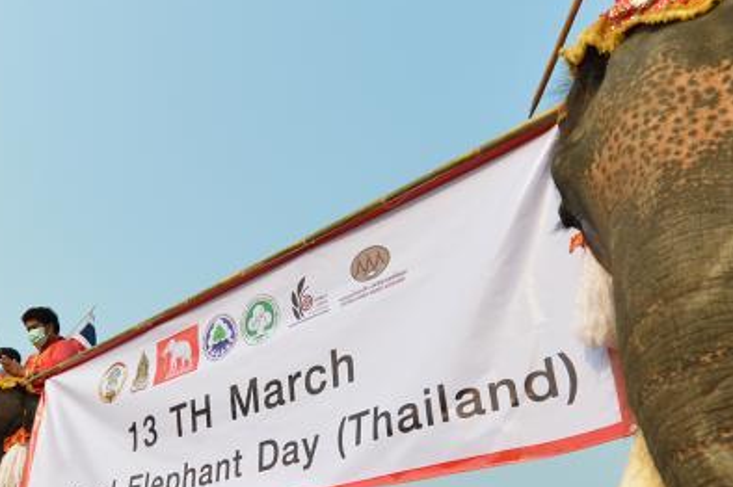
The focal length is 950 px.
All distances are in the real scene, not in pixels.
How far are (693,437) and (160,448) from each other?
3.31 meters

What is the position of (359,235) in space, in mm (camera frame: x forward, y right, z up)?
(3719, -33, 23)

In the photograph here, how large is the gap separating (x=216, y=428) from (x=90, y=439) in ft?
3.39

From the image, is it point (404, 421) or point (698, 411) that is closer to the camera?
point (698, 411)

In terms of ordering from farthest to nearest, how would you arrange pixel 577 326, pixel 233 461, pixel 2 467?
pixel 2 467 > pixel 233 461 > pixel 577 326

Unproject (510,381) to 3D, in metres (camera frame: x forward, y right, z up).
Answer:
(3.03, 0.45, -0.45)

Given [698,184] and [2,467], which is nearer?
[698,184]

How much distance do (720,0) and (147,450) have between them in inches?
128

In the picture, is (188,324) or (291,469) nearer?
(291,469)

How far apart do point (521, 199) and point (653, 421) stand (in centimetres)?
175

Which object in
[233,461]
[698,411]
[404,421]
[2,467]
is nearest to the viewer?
[698,411]

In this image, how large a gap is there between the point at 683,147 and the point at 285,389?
7.44ft

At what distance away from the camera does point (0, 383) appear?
541 cm

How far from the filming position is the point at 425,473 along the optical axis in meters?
3.15

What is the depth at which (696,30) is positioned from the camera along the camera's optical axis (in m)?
2.05

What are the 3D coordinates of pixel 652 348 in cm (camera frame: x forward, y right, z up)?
(156, 45, -17)

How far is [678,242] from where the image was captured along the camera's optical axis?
165cm

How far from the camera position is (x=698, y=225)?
166 cm

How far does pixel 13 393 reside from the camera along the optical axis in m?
5.45

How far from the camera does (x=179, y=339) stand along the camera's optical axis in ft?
14.5

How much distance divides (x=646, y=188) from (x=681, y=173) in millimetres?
65

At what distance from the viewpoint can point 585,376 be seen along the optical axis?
112 inches

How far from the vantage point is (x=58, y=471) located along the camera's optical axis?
475 centimetres
